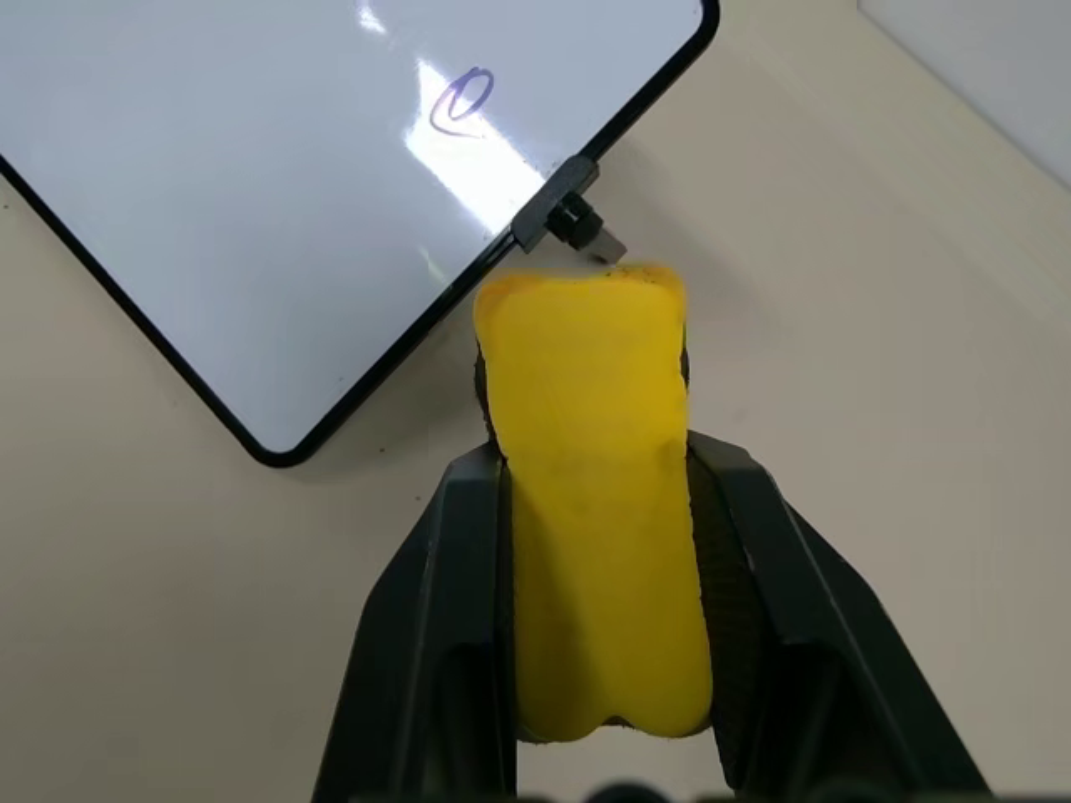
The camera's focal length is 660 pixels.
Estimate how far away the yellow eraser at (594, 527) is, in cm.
8.6
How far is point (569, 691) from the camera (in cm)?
7.7
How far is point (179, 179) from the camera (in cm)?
21.4
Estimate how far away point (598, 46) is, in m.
0.19
